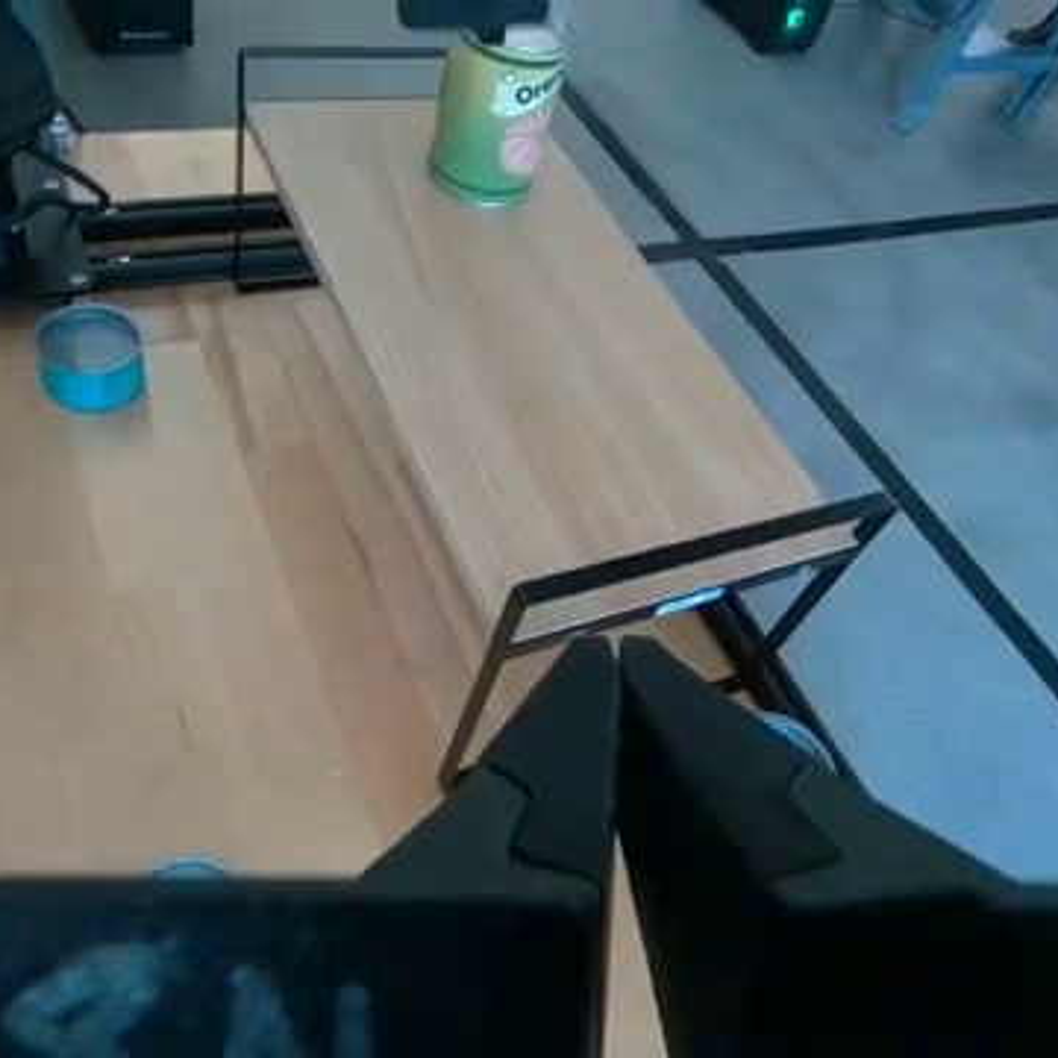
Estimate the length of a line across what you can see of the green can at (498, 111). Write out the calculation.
True span ≈ 6.6 cm
Opposite edges: (438, 101), (548, 120)
Span in pixels = √((548 − 438)² + (120 − 101)²) = 112 px
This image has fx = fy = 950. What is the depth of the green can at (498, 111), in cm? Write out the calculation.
Distance from the camera = focal length × true span / span in pixels = 950 × 6.6 / 112 = 56.0 cm
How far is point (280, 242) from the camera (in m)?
0.721
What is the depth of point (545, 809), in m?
0.065
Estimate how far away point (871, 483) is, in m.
2.070
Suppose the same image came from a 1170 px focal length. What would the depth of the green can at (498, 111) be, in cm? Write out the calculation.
Distance from the camera = focal length × true span / span in pixels = 1170 × 6.6 / 112 = 68.9 cm
